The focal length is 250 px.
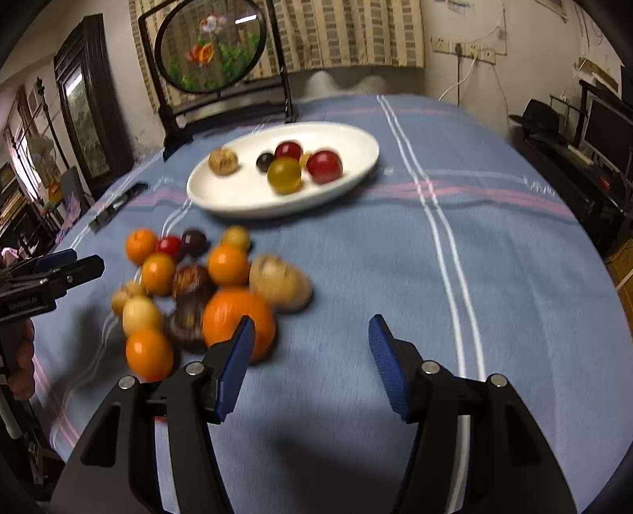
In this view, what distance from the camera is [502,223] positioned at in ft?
0.622

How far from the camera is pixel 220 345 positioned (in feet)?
0.288

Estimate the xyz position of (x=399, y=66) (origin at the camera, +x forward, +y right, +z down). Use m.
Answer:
(0.824, 0.380, -0.865)

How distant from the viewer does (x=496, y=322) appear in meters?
0.134

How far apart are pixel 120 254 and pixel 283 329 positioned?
27.6 cm

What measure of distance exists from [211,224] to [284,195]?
91mm

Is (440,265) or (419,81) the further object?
(419,81)

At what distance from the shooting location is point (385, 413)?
0.371 feet

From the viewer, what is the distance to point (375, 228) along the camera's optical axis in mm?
216

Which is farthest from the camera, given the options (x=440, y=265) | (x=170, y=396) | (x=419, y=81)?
(x=419, y=81)

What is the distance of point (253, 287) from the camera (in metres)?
0.152

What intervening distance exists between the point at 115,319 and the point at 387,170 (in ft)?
1.163

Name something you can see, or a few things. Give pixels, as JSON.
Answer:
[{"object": "big orange", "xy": [236, 317]}, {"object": "white plate", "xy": [236, 205]}]

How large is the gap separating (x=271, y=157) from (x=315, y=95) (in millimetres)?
948

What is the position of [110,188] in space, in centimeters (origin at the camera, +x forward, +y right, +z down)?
(43.9, -52.0, -17.4)

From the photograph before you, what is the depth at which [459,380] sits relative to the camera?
6.9 cm

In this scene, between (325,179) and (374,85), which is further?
(374,85)

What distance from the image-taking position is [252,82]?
34.45 inches
